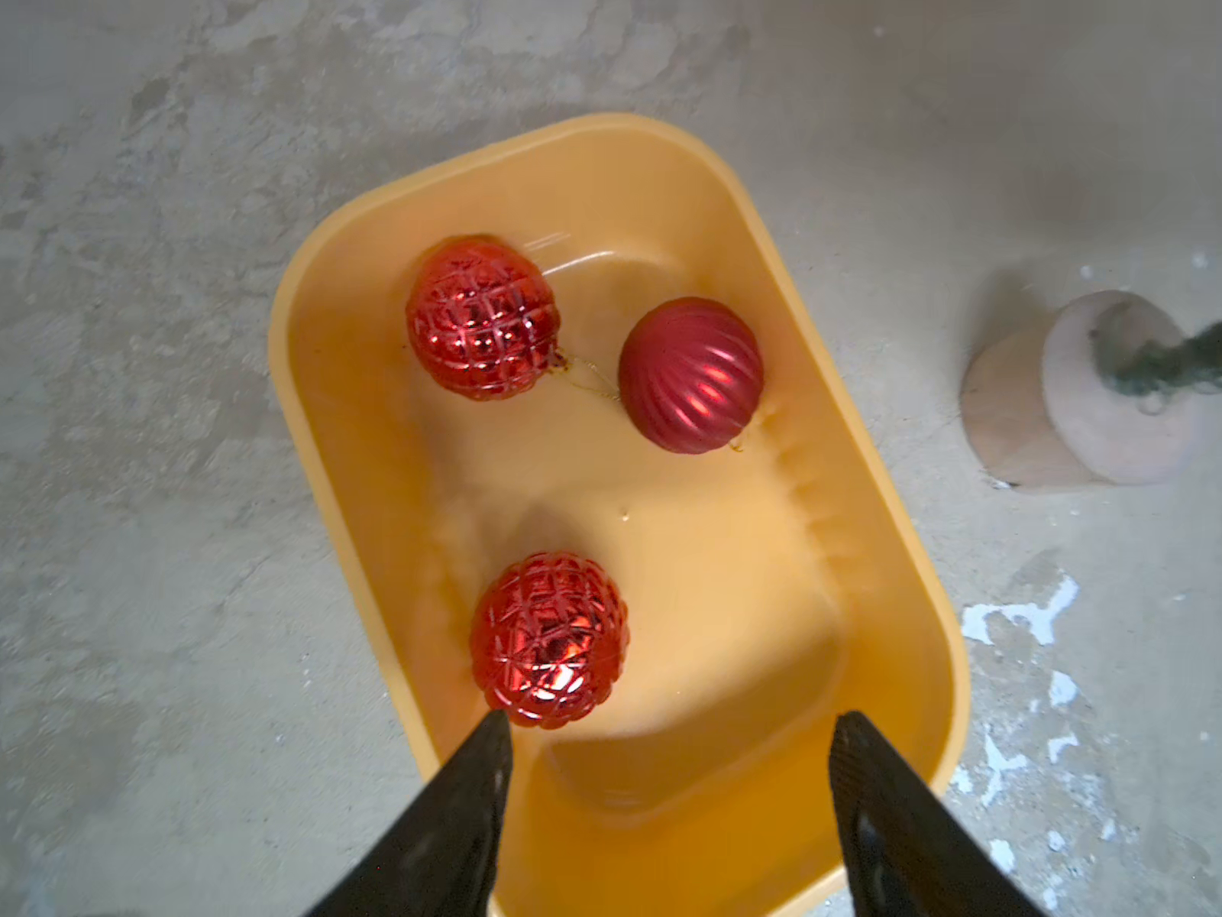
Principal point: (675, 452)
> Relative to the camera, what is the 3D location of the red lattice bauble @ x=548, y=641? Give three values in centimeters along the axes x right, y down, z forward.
[-4.2, 5.9, 17.1]
